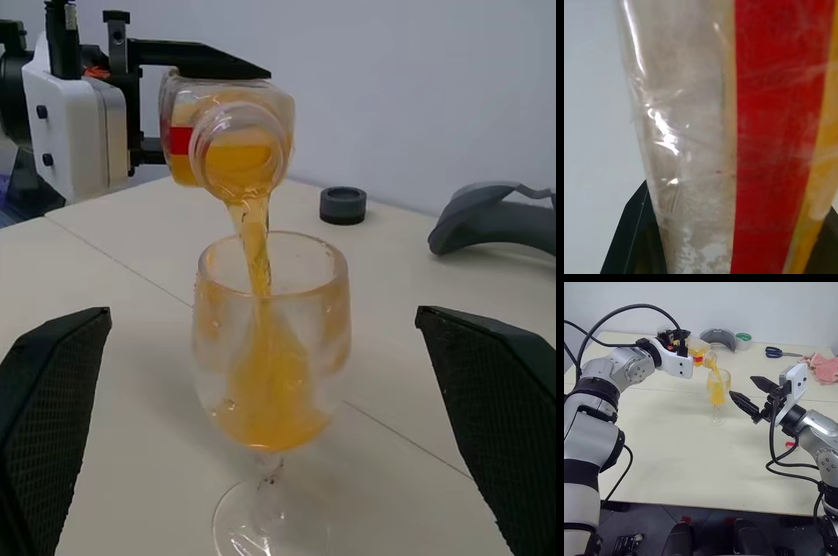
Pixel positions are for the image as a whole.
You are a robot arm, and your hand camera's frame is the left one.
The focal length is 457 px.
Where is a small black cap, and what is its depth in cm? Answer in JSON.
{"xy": [344, 205], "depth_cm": 62.5}
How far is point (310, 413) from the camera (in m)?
0.197
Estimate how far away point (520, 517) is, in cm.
6.8
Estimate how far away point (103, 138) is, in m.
0.200
